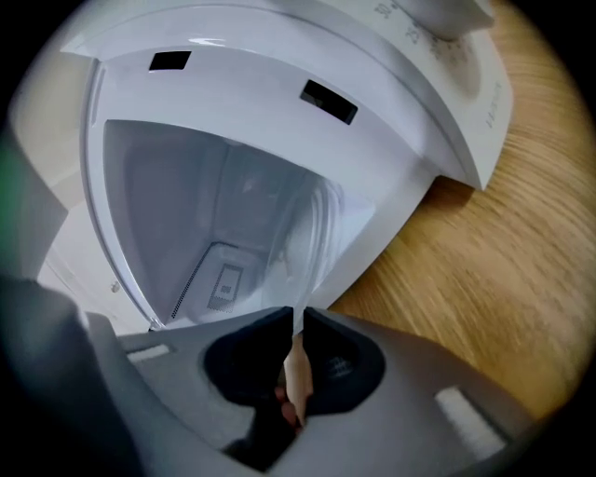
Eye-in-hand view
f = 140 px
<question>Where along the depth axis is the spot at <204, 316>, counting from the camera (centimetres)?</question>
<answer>23.2cm</answer>
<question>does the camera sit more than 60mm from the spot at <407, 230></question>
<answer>Yes</answer>
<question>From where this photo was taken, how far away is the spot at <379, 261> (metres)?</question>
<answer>0.118m</answer>
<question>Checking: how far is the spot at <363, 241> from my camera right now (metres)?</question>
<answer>0.092m</answer>
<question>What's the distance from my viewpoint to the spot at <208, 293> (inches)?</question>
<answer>11.1in</answer>
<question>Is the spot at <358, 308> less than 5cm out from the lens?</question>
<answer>No</answer>
